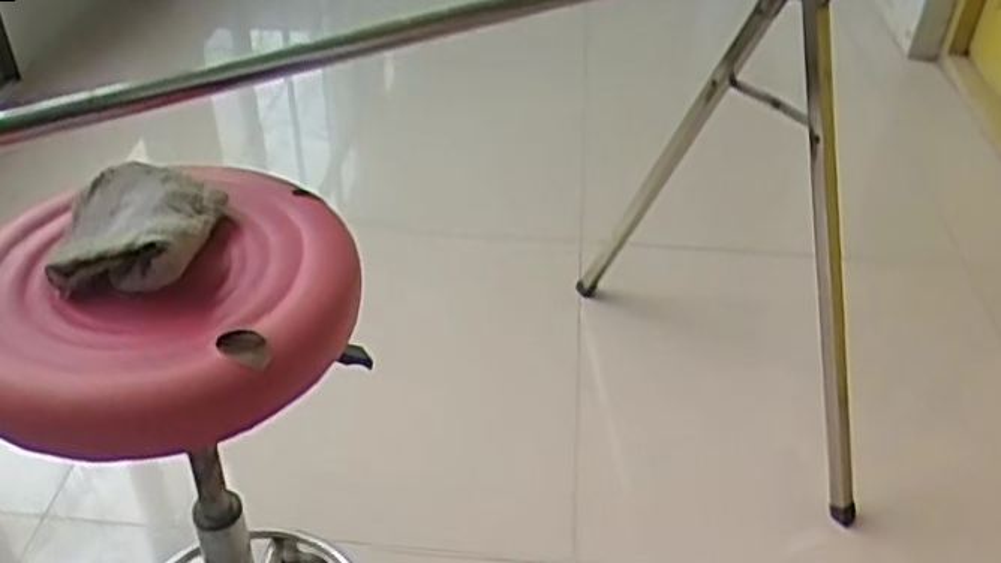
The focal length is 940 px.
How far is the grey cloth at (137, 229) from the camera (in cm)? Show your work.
Endpoints: (48, 278), (227, 194)
True size ≈ 15.3 cm
Size in the image = √((227 − 48)² + (278 − 194)²) = 198 px
Distance = focal length × true size / size in the image = 940 × 15.3 / 198 = 72.6 cm
